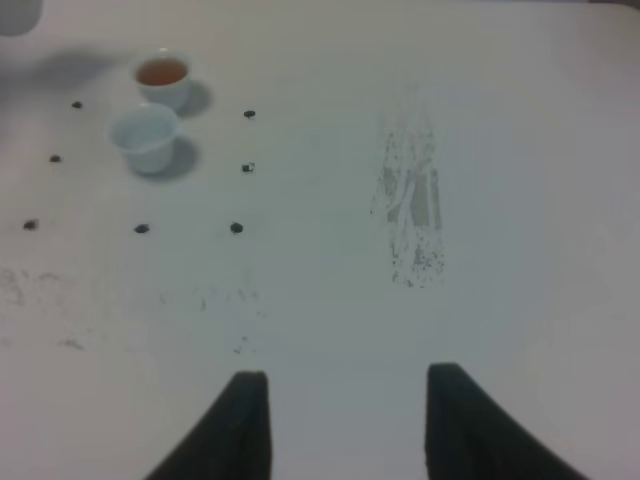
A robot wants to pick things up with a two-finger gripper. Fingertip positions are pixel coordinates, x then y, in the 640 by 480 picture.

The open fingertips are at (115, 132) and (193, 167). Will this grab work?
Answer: Yes

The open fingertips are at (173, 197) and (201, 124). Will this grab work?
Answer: No

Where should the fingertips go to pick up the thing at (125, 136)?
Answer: [[101, 164], [197, 141]]

